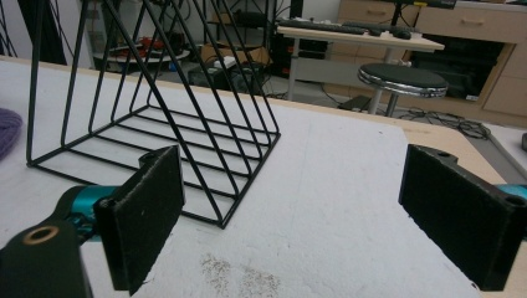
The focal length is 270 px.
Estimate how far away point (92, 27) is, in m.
2.363
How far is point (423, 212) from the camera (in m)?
0.090
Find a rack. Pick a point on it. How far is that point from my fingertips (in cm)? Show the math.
Where the fingertips would meet: at (284, 164), depth ≈ 11.2 cm
Rack: at (124, 121), depth ≈ 33.2 cm
Ahead = object depth − fingertip depth = 33.2 − 11.2 = 22.0 cm
Right of the fingertips ≈ -18.0 cm
Down from the fingertips ≈ -4.0 cm
Distance = √(ahead² + right² + down²) = √(22.0² + (-18.0)² + (-4.0)²) = 28.7 cm
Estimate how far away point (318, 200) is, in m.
0.232
